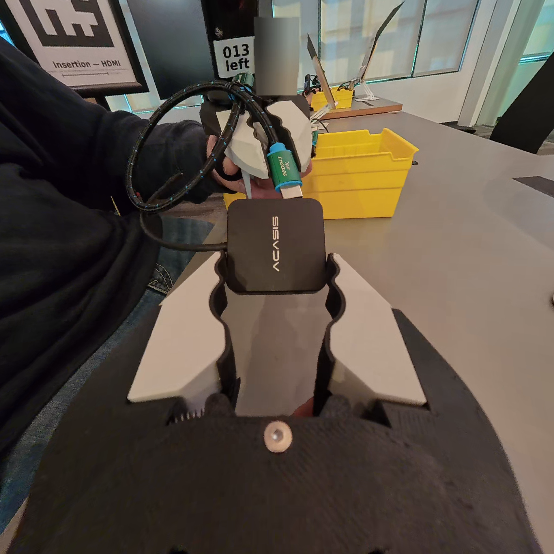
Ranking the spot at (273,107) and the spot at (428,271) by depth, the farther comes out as the spot at (428,271).
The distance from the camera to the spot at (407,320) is 85 mm.
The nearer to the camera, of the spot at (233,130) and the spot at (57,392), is the spot at (233,130).
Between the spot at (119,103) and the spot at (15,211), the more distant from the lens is the spot at (119,103).
